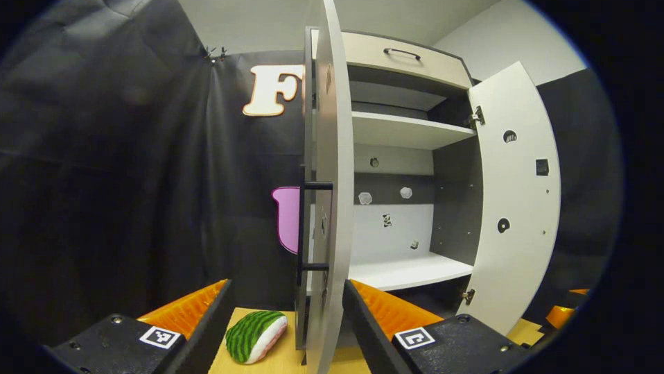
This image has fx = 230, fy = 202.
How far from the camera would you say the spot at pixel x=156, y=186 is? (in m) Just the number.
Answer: 0.447
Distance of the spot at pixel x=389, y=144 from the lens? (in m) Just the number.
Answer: 0.718
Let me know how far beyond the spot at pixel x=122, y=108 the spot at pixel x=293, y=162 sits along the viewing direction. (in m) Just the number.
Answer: 0.497
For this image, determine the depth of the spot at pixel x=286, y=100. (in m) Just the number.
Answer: 0.766
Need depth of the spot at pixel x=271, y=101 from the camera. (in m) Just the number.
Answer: 0.759
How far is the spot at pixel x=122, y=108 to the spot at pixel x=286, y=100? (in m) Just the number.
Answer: 0.585
